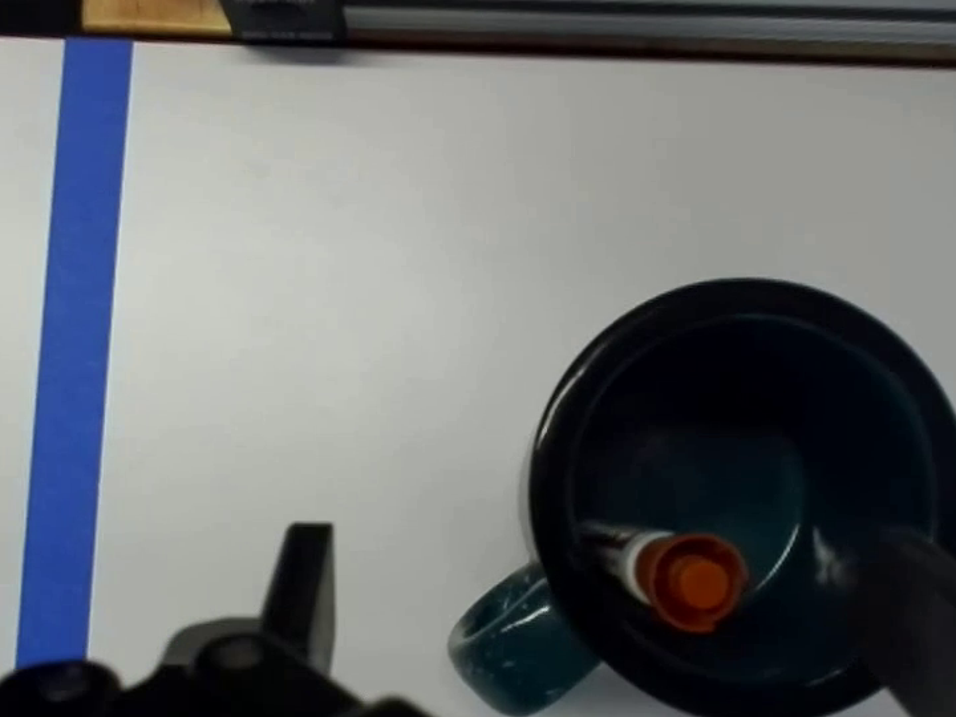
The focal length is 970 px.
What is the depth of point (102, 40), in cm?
33.5
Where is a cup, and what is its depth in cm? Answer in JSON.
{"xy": [752, 428], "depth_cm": 30.4}
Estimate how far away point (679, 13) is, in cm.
31.1
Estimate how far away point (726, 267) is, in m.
0.323
